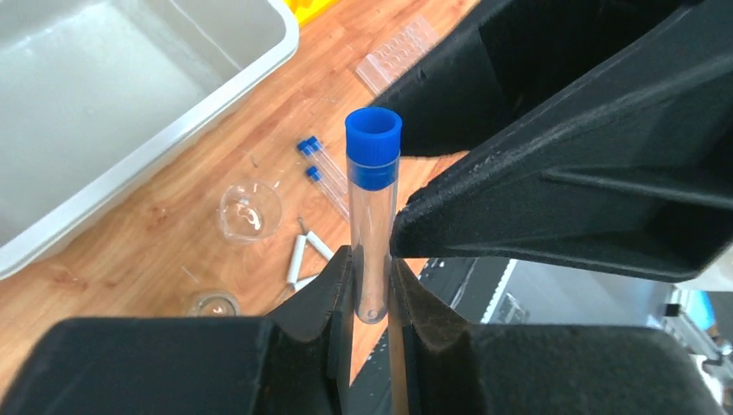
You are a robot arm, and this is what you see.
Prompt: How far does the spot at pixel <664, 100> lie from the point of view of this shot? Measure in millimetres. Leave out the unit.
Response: 66

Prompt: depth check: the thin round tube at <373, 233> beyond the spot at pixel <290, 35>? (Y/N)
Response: N.

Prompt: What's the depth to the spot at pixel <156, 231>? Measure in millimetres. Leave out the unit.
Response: 361

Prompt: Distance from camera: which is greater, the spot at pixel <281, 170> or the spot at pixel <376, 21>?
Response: spot at pixel <376, 21>

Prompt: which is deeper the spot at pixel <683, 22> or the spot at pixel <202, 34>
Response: spot at pixel <202, 34>

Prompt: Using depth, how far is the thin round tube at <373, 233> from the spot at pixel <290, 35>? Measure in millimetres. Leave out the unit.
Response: 267

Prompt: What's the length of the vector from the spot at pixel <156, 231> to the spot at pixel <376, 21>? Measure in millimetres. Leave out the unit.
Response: 415

